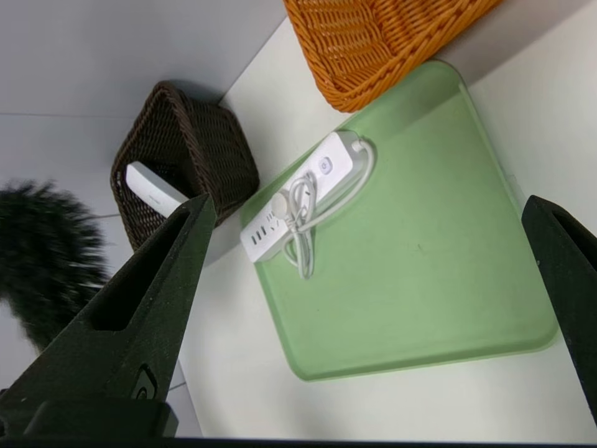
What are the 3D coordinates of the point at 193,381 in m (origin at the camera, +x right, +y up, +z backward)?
(-0.217, -0.330, -0.861)

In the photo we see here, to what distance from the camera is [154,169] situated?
2.344 feet

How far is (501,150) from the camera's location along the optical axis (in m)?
0.322

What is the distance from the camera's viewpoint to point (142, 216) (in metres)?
0.727

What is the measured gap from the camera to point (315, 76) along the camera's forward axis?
0.350 meters

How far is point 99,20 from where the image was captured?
419 mm

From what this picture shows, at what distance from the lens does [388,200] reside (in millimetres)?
415

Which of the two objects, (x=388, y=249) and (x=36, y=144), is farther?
(x=36, y=144)

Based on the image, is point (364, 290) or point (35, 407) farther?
point (364, 290)

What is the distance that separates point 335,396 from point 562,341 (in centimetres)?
30.5

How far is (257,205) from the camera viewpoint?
0.581m

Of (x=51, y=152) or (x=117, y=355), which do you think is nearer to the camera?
(x=117, y=355)

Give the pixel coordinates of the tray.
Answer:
(428, 279)

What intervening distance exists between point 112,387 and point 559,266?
0.312ft

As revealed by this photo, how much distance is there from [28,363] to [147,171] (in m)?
0.419

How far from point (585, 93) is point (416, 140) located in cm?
14.3

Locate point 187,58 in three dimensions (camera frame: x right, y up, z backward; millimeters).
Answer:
(-136, 205, -512)

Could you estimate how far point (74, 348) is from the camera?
7.0cm
